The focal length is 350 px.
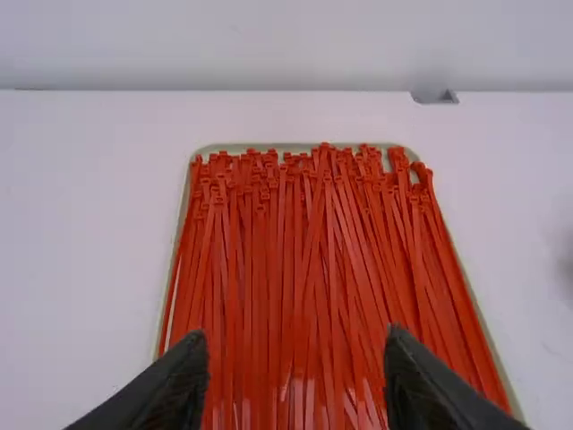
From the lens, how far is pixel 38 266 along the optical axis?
0.305m

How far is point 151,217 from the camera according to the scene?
344 mm

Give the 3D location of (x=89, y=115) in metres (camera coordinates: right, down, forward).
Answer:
(-0.262, -0.133, 0.444)

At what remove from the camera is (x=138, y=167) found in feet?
1.272

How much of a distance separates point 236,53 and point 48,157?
267 mm

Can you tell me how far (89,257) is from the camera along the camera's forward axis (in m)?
0.312

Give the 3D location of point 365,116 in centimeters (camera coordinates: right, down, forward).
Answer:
(9.6, -13.7, 47.0)

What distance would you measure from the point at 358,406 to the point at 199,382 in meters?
0.189

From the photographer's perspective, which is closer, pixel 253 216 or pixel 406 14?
pixel 253 216

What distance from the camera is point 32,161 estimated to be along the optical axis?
0.387 m

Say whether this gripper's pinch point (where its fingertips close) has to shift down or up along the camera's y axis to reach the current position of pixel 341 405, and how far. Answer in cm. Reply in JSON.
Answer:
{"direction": "down", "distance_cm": 9.4}

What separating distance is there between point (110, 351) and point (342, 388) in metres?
0.175

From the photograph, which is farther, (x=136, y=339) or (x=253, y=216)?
(x=253, y=216)

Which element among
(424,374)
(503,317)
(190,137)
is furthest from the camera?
(190,137)

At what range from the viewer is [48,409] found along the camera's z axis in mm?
237

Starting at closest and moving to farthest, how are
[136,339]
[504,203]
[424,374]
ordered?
[424,374] → [136,339] → [504,203]

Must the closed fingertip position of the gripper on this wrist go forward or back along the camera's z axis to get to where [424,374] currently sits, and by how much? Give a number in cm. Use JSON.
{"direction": "back", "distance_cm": 2.8}

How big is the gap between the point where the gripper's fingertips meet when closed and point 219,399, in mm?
181

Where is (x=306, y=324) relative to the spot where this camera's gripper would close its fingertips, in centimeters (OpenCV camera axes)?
(0.9, 4.8, 17.8)

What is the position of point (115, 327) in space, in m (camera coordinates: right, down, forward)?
(-0.142, 0.086, 0.274)

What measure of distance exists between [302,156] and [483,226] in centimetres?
20.6

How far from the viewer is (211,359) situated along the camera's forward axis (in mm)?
257

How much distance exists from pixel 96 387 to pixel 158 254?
11.3cm

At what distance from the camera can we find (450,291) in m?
0.297

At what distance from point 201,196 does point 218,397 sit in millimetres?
187

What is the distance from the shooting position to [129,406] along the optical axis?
0.058m
